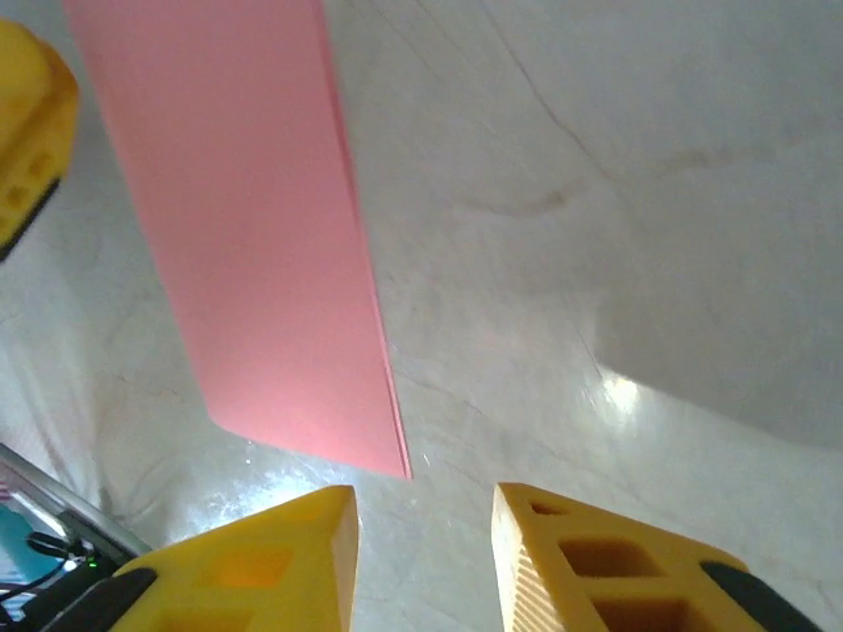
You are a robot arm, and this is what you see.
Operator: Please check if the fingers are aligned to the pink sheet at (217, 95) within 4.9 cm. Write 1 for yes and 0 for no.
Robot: 0
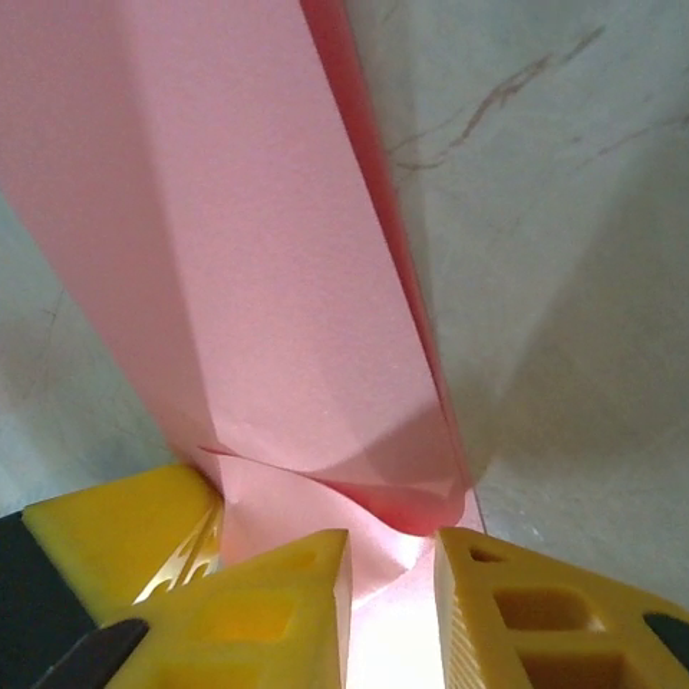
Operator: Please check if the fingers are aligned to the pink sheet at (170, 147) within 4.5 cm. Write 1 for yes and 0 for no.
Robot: 0
